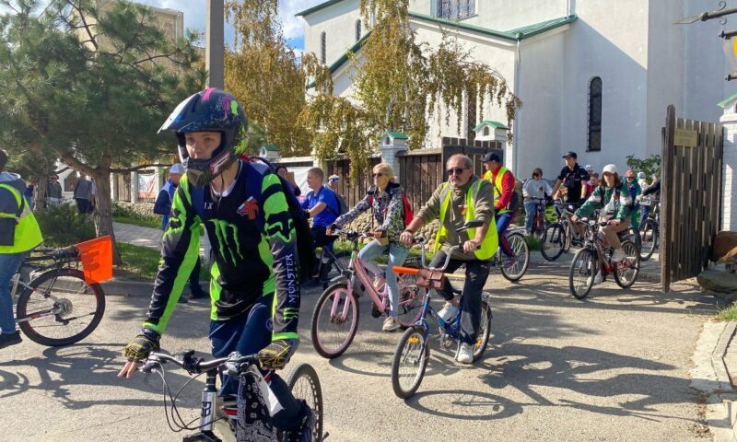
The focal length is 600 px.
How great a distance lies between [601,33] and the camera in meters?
21.0

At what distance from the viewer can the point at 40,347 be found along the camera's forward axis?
605 cm

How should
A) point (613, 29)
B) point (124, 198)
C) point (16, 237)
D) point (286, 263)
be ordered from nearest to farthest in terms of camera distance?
1. point (286, 263)
2. point (16, 237)
3. point (613, 29)
4. point (124, 198)

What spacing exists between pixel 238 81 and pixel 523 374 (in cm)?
1970

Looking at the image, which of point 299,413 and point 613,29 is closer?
point 299,413

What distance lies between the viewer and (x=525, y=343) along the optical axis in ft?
20.5

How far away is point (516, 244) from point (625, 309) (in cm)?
236

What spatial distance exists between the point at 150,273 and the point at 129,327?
125 inches

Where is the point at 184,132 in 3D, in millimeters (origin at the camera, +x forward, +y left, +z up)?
(2555, 783, 379)

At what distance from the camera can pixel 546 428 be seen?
13.6 feet

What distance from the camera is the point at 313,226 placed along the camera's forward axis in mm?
7832

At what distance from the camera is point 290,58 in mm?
23797

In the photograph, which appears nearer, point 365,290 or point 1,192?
point 1,192

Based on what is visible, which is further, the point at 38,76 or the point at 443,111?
the point at 443,111

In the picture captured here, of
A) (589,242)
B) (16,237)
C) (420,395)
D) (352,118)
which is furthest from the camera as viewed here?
(352,118)

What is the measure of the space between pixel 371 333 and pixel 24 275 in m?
3.68

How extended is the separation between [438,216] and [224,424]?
3.54m

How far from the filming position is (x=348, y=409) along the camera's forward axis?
449cm

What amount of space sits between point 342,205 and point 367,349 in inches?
103

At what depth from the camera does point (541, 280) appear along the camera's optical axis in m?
9.81

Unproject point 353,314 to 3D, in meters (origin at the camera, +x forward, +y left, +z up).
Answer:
(6.00, 0.15, -0.94)

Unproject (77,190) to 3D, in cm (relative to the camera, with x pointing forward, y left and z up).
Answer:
(1912, 927, 98)

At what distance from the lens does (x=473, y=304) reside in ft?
17.2
